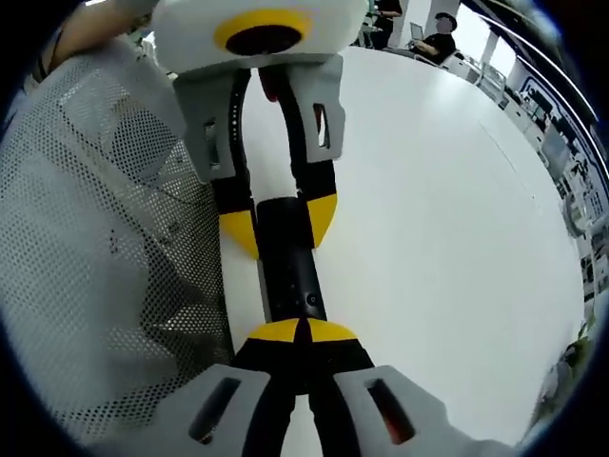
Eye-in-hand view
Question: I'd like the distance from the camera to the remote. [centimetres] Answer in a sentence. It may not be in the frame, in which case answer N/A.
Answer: From the lens, the remote is about 14.2 cm away.

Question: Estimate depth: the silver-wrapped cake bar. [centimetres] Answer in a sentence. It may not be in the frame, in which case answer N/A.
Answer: N/A

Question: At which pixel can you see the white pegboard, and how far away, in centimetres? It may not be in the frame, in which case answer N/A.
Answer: N/A

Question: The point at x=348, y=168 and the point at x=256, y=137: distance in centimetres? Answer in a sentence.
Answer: From the point at x=348, y=168 to the point at x=256, y=137 it is 11.5 cm.

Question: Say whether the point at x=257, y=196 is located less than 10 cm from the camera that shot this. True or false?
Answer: false

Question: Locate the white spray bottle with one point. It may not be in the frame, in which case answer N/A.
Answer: N/A

